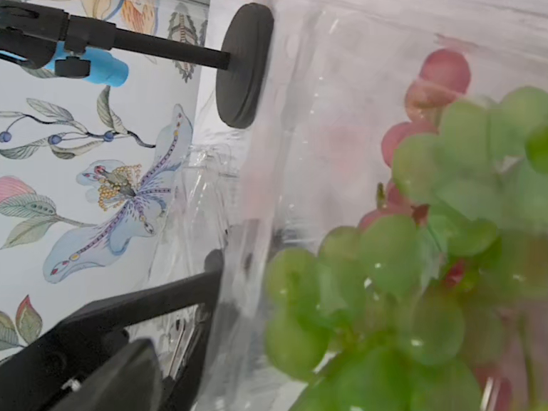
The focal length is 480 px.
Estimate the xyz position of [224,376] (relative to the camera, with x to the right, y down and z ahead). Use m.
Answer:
(-0.015, 0.054, 0.194)

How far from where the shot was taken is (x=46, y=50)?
43.0 cm

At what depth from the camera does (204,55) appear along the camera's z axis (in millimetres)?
438

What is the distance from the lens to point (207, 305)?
0.205m

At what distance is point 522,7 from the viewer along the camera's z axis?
165 millimetres

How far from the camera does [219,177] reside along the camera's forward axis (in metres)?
0.512

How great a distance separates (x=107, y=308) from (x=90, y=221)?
49.2 cm

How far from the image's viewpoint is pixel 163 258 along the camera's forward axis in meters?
0.707

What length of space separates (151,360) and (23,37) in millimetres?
384

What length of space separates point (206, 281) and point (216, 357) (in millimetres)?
26

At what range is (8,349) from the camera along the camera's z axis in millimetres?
661

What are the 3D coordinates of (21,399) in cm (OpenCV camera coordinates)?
(-7.9, 5.7, 20.1)

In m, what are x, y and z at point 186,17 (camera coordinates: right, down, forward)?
(-0.120, -0.248, 0.689)

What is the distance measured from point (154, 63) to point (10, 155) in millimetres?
186

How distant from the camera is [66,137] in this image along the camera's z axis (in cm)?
66.2

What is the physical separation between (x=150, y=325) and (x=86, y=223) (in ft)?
1.605

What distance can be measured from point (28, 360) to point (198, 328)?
5.5cm

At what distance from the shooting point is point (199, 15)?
0.696 metres
